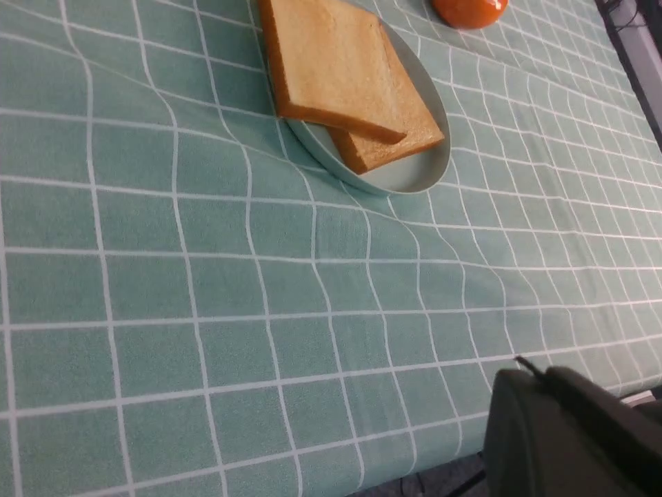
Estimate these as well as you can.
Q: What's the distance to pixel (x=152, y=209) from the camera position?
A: 13.5 in
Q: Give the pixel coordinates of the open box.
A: not in the image
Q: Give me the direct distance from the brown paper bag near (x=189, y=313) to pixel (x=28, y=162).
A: no brown paper bag visible
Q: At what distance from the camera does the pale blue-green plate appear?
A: 20.4 in
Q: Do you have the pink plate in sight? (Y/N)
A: N
